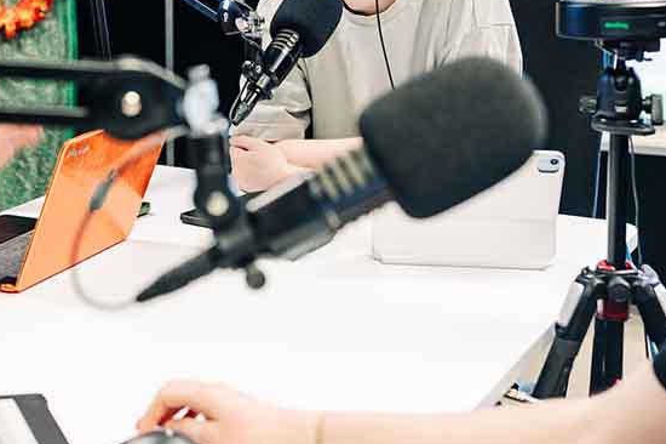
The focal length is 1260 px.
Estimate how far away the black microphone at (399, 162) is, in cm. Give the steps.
Edges: (135, 300), (532, 84)
Physical size across the line of sight ≈ 23.6 cm
Size in pixels = √((532 - 135)² + (300 - 84)²) = 452 px
Distance = focal length × physical size / size in pixels = 1260 × 23.6 / 452 = 65.8 cm
